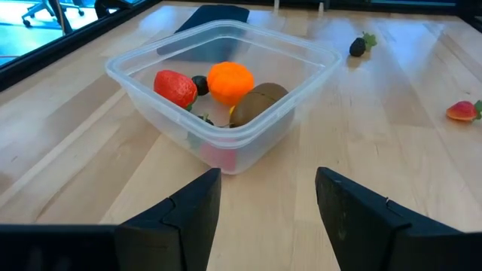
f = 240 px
Q1. Is the orange ball at pixel (230,80) less than 28 cm from the gripper's fingertips?
1: No
2: Yes
A1. 2

Q2. Please find the distance between the strawberry at pixel (175,87) and the gripper's fingertips.
1: 8.1 cm
2: 4.1 cm
3: 16.2 cm
A2. 3

